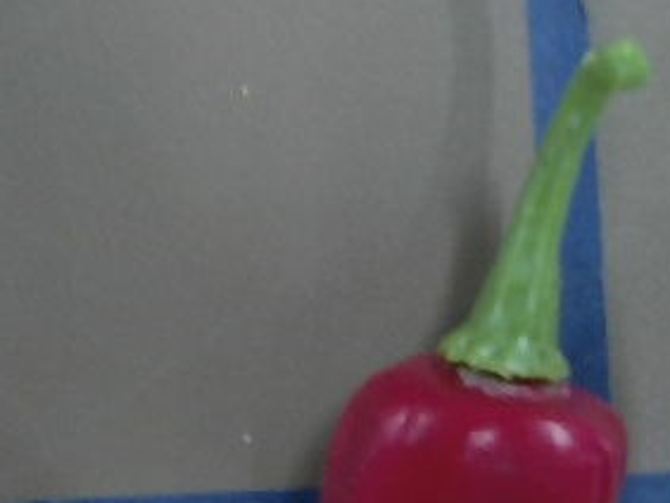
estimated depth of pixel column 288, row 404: 17.6 cm
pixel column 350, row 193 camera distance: 17.5 cm
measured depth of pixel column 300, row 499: 17.7 cm
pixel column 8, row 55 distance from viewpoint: 17.2 cm
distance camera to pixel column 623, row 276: 17.7 cm
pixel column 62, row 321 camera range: 17.5 cm
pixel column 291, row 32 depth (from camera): 17.3 cm
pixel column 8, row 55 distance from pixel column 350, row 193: 5.8 cm
